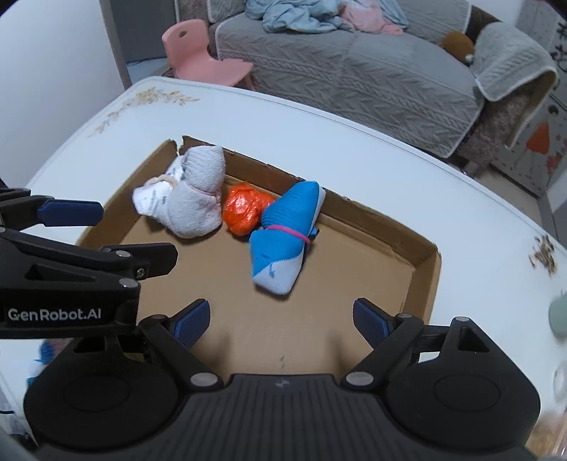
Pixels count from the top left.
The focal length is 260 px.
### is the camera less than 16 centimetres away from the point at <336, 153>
no

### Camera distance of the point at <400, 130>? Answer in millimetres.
about 954 millimetres

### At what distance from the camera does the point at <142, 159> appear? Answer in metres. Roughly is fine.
about 0.34 metres

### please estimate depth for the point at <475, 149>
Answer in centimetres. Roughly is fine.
about 87 centimetres

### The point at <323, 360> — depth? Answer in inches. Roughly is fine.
about 9 inches

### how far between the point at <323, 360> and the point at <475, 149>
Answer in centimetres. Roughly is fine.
about 115 centimetres

